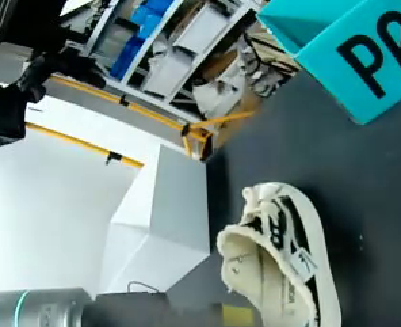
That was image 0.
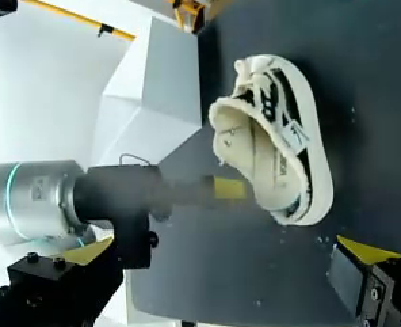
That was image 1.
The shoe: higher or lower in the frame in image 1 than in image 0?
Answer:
higher
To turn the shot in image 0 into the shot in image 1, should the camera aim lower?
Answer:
yes
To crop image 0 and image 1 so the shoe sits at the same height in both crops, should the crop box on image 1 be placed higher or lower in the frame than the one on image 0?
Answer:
higher
